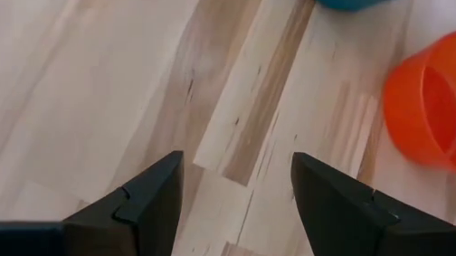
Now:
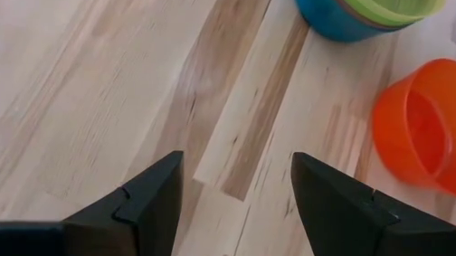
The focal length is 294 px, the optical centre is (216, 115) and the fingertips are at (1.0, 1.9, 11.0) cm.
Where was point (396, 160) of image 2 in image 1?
[408, 140]
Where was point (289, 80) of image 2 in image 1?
[295, 57]
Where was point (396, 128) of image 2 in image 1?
[410, 106]
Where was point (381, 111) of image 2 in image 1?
[393, 88]
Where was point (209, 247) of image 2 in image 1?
[211, 234]
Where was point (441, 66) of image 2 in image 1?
out of view
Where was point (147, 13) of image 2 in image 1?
out of view
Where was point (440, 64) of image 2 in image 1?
out of view
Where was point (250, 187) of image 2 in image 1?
[253, 171]
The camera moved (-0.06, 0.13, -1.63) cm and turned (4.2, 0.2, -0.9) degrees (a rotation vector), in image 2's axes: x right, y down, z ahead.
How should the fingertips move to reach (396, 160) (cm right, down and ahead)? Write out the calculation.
Match in image 1: (408, 140)
Lens distortion: small
Without the rotation = (408, 140) rotated by (-4.2, -0.2, 0.9) degrees = (408, 165)
Parallax in x = 408 - 396 = 12 px
Pixels from centre = 408 - 216 = 192 px
Depth = (focal length × move right - pixels from centre × move ahead) / parallax = (294 × (-0.06) - 192 × (-1.63)) / 12 = (-17.64 - (-312.96)) / 12 = 295.32 / 12 = 24.6 cm
Right of the camera = (x - centre x) × depth / focal length = (396 - 216) × 24.6 / 294 = 15.1 cm
Down from the camera = (y - centre y) × depth / focal length = (160 - 115) × 24.6 / 294 = 3.8 cm
Offset = (right, down, depth) - fingertips = (15.1, 3.8, 24.6) - (1.0, 1.9, 11.0) = (14.1, 1.9, 13.6) cm
If I closed now, would that point be between the fingertips? no
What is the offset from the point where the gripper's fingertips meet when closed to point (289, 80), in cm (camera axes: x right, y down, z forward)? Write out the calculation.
Match in image 1: (295, 57)
Lens distortion: small
Without the rotation = (295, 57) rotated by (-4.2, -0.2, 0.9) degrees = (294, 80)
Parallax in x = 294 - 289 = 5 px, too small to triangulate
Depth by eye ≈ 25.7 cm
Right of the camera = (x - centre x) × depth / focal length = (289 - 216) × 25.7 / 294 = 6.4 cm
Down from the camera = (y - centre y) × depth / focal length = (80 - 115) × 25.7 / 294 = -3.1 cm
Offset = (right, down, depth) - fingertips = (6.4, -3.1, 25.7) - (1.0, 1.9, 11.0) = (5.4, -5.0, 14.7) cm
If I closed now, would that point be between the fingertips? no
